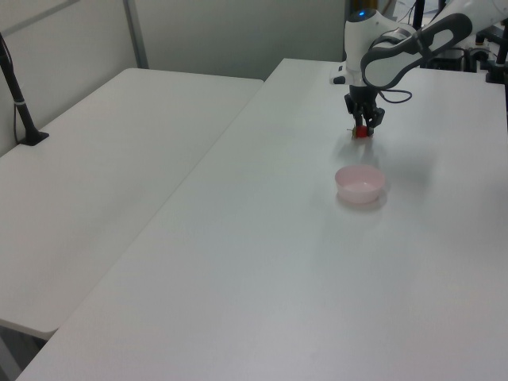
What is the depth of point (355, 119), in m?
1.397
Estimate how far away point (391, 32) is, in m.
1.135
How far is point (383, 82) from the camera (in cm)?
110.6
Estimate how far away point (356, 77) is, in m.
1.237
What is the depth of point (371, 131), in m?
1.369
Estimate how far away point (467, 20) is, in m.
0.961
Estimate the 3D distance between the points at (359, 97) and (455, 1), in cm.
35.8
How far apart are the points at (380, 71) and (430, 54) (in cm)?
11.1
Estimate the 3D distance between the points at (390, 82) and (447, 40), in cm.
15.4
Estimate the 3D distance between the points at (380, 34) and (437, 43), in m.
0.180
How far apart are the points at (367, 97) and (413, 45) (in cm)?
26.2
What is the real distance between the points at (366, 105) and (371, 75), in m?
0.215
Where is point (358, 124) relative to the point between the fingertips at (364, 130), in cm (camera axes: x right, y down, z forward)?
-1.7, -1.9, 0.5
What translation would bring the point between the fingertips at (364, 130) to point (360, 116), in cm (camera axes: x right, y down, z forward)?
-1.3, -4.0, -0.9
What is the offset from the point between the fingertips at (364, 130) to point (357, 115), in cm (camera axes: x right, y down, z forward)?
-2.4, -4.1, -1.6
